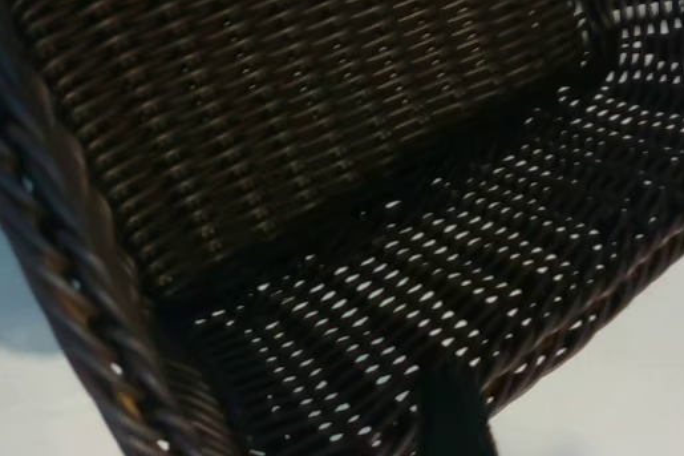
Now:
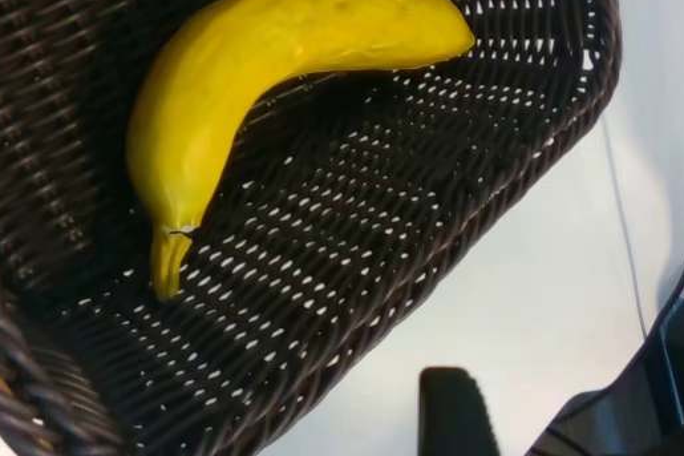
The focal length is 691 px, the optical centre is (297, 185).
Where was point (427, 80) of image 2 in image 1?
[597, 102]
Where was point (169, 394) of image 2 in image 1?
[295, 424]
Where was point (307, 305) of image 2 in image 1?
[446, 343]
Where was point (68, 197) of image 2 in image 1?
[212, 207]
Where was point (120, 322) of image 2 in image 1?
[251, 339]
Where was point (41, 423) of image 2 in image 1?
[166, 448]
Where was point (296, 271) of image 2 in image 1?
[437, 304]
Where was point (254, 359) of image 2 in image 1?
[385, 397]
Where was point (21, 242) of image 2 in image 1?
[164, 250]
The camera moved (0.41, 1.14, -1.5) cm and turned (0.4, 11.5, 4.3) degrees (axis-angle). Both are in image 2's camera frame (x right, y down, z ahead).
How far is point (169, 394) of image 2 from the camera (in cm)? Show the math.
Same point in image 1: (295, 424)
Lens distortion: small
Corrected for the turn = (295, 424) rotated by (-0.4, -11.5, -4.3) degrees = (173, 439)
Disparity in y = 439 - 394 = 45 px
Pixels from centre = 439 - 185 = 254 px
Depth = (focal length · move down - pixels from centre · move ahead) / disparity = (691 · 1.14 - 254 · (-1.5)) / 45 = (787.74 - (-381)) / 45 = 1168.74 / 45 = 26.0 cm
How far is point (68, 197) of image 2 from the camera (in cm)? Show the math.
Same point in image 1: (212, 207)
Lens distortion: small
Corrected for the turn = (212, 207) rotated by (-0.4, -11.5, -4.3) degrees = (68, 225)
Disparity in y = 225 - 197 = 28 px
Pixels from centre = 225 - 185 = 40 px
Depth = (focal length · move down - pixels from centre · move ahead) / disparity = (691 · 1.14 - 40 · (-1.5)) / 28 = (787.74 - (-60)) / 28 = 847.74 / 28 = 30.3 cm
